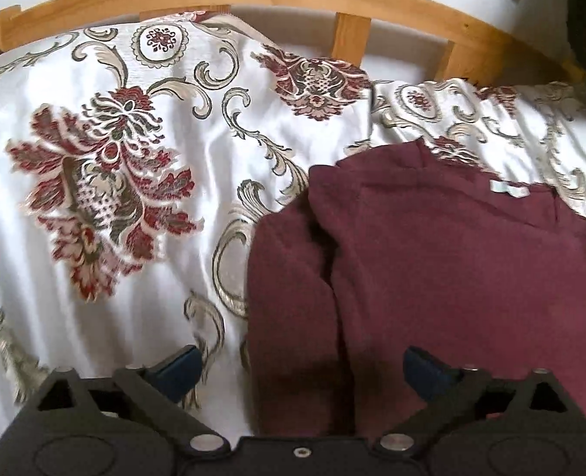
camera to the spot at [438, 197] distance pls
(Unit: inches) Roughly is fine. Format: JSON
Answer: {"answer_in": 10}
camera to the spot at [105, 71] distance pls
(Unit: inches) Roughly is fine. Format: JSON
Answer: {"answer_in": 10}
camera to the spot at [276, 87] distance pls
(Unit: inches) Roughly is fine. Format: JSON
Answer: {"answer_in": 14}
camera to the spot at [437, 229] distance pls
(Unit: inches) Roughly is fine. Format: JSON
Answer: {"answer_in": 10}
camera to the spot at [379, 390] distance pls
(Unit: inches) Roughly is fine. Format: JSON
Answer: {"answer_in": 7}
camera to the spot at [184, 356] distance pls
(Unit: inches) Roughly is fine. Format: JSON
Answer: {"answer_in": 5}
